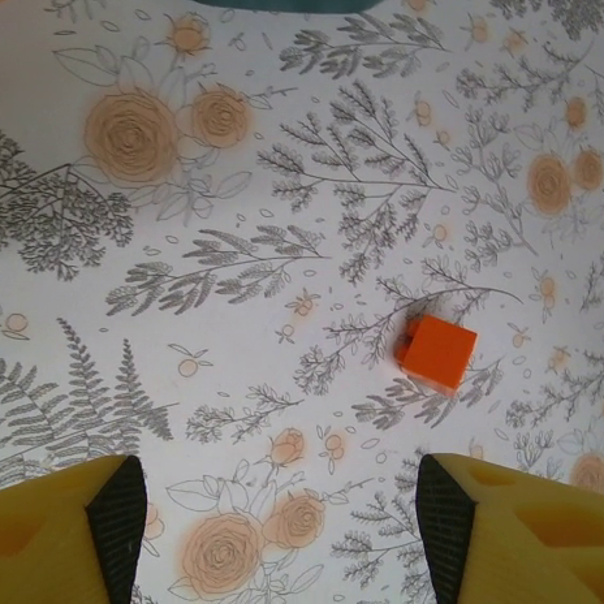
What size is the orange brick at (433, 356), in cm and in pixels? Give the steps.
True span ≈ 3.3 cm
Endpoints: (424, 382), (446, 322)
Apparent span = sqrt((446 - 424)^2 + (382 - 322)^2) = 64 px
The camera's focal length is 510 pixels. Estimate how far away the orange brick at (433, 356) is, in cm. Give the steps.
Depth = focal length * true span / apparent span = 510 * 3.3 / 64 = 26.3 cm
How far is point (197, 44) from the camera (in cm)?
23.0
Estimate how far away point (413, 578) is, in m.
0.283
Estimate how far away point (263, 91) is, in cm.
24.3
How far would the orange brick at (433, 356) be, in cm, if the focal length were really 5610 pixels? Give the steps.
Depth = focal length * true span / apparent span = 5610 * 3.3 / 64 = 289.3 cm
